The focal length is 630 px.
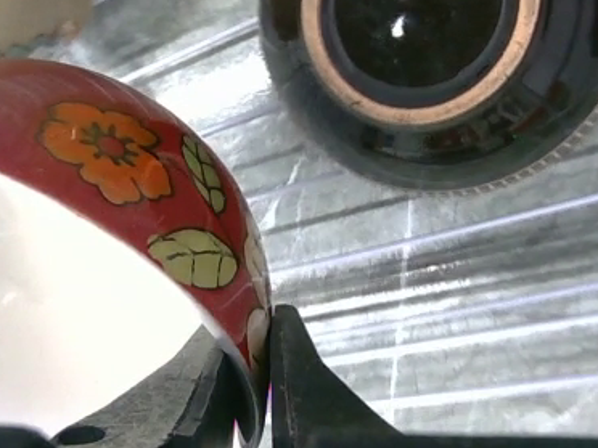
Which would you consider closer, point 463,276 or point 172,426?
point 172,426

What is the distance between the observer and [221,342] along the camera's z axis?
0.108 m

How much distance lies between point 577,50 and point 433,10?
0.035m

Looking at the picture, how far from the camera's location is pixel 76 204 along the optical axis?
0.305 feet

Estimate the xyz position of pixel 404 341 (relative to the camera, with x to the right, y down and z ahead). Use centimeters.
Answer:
(4.4, 5.0, 26.6)

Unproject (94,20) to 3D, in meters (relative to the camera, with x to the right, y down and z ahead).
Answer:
(-0.088, -0.087, 0.268)

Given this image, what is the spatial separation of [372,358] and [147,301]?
12.8 cm

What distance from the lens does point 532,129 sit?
0.157 meters

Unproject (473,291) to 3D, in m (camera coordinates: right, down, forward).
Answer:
(0.068, 0.027, 0.249)

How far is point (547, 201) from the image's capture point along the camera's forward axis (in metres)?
0.229

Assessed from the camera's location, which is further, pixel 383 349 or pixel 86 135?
pixel 383 349

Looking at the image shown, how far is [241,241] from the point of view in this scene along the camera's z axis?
121 millimetres

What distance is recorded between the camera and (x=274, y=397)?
89 mm

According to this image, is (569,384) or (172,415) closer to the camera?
(172,415)

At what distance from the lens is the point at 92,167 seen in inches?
3.92

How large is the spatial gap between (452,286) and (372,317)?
0.037 m

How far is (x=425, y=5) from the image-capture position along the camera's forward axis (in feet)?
0.471

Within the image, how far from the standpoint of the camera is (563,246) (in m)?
0.232

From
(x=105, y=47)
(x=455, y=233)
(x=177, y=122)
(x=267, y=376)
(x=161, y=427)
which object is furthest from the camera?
(x=105, y=47)

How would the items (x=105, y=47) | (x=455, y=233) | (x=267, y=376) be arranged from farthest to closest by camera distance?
(x=105, y=47) → (x=455, y=233) → (x=267, y=376)

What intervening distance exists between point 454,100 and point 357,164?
4.1 centimetres

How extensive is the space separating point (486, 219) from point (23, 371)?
6.56 inches

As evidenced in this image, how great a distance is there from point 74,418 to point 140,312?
0.109 ft
